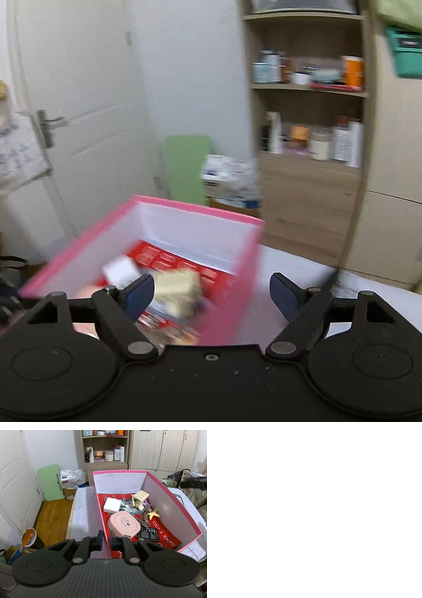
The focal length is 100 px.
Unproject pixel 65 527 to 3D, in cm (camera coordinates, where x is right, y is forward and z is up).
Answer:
(-50.8, 115.1, -21.5)

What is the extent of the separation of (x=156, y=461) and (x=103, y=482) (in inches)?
41.92

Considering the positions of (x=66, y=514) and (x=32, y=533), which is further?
(x=66, y=514)

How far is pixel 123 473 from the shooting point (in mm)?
315

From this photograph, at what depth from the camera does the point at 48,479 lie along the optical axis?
50.86 inches

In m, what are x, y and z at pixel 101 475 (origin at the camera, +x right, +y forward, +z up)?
(-0.011, 0.311, 0.117)

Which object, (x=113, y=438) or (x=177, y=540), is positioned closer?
(x=177, y=540)

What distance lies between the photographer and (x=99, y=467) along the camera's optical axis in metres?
1.013

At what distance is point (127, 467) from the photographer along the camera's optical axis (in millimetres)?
1054

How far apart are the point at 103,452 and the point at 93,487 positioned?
34.72 inches

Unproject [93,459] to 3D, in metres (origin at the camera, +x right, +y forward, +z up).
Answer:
(-0.135, 1.038, 0.616)

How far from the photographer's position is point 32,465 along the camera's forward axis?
106.2 centimetres

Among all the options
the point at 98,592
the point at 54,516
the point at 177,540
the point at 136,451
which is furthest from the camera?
the point at 54,516

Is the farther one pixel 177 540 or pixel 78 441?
pixel 78 441

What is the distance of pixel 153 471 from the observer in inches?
42.71

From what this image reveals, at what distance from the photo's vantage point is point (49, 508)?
1.391 metres

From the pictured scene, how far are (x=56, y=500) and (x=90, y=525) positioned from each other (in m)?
1.495

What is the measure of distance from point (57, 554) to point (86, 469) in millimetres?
1263

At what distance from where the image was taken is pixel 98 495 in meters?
0.334

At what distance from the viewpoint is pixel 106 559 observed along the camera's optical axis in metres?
0.061

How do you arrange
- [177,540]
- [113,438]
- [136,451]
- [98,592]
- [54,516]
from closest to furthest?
[98,592]
[177,540]
[136,451]
[113,438]
[54,516]

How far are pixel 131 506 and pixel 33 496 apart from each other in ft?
4.986

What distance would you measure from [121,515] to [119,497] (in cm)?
10.9
